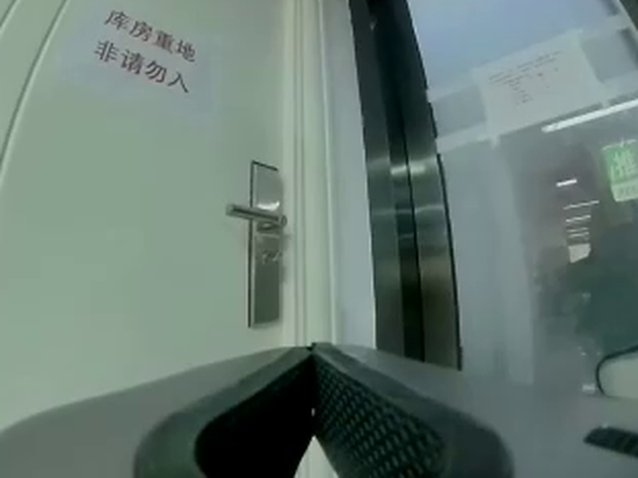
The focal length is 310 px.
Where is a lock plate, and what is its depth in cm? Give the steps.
Location: (261, 245)
Edge pixels: (265, 165), (265, 325)
Apparent span = 325 - 165 = 160 px
Physical span ≈ 33.0 cm
Distance from the camera = focal length · physical span / apparent span = 310 · 33.0 / 160 = 63.9 cm
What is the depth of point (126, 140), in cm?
46.2
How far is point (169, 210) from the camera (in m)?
0.496
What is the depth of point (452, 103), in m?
0.883
